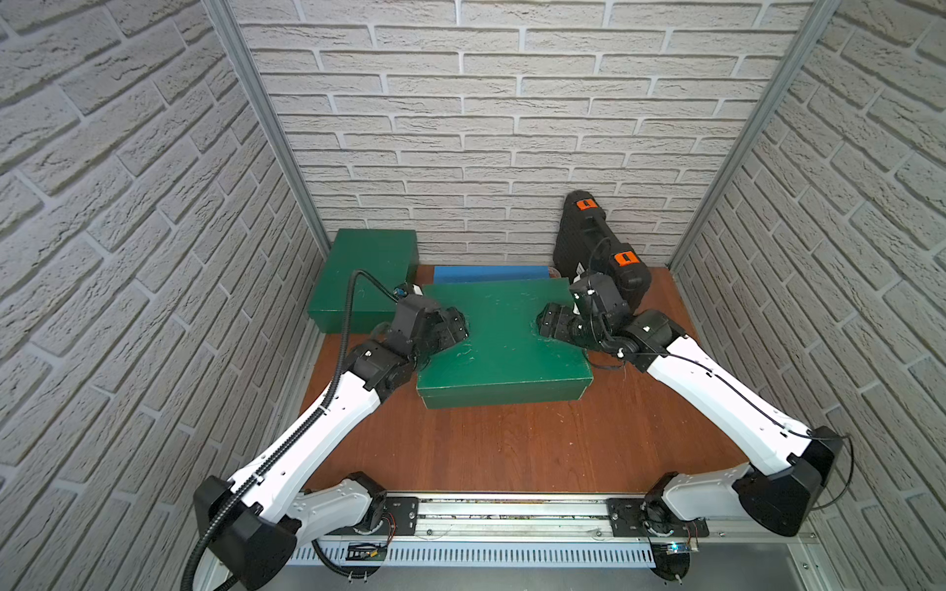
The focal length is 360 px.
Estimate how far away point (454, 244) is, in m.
1.22
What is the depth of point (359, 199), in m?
1.09
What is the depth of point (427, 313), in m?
0.55
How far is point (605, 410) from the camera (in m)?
0.92
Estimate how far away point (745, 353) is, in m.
0.93
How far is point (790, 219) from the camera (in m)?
0.79
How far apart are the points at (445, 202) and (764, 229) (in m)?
0.84
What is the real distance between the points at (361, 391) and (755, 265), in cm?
96.7
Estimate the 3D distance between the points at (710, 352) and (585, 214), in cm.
57.6
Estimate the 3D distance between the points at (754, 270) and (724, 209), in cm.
22.4
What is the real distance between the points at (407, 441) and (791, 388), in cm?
87.5
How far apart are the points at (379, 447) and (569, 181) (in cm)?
87.3
